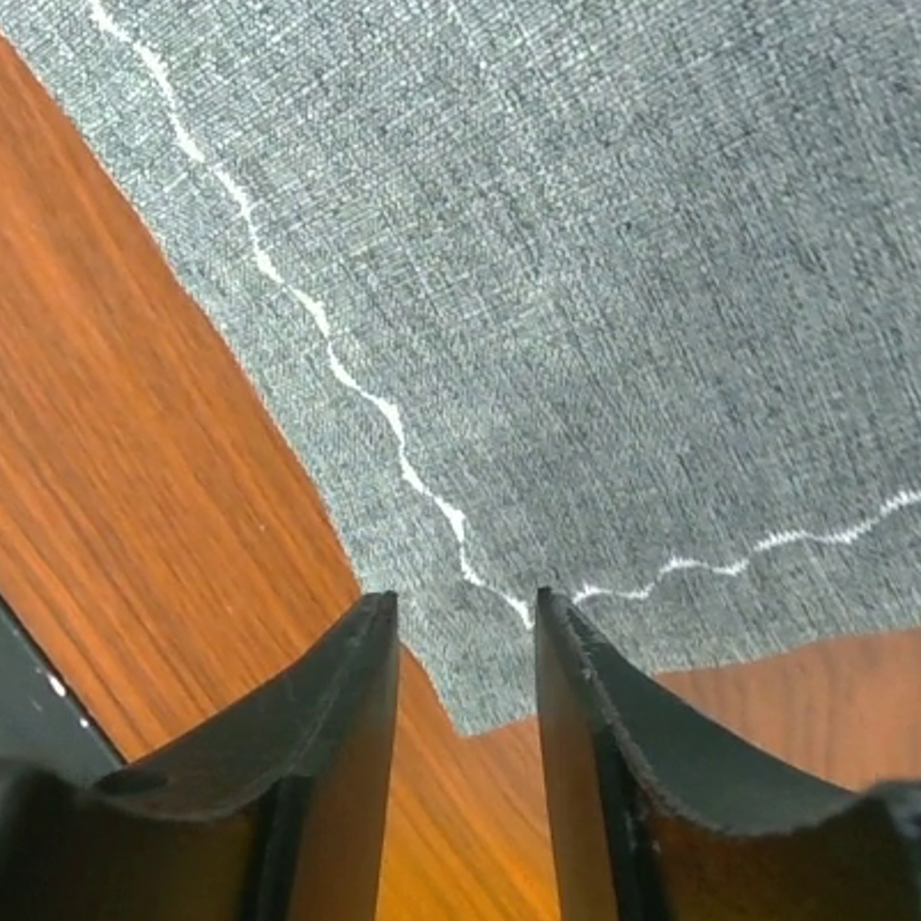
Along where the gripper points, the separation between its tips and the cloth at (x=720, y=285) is 3.1 centimetres.
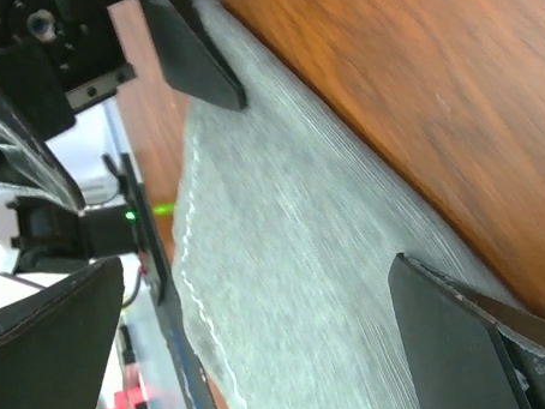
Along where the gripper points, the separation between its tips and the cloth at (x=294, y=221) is 4.9 centimetres.
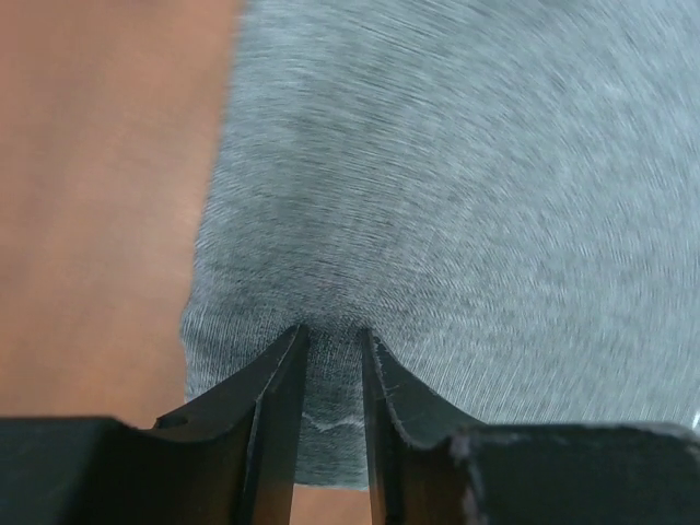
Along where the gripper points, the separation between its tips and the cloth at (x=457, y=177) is 3.1 centimetres.
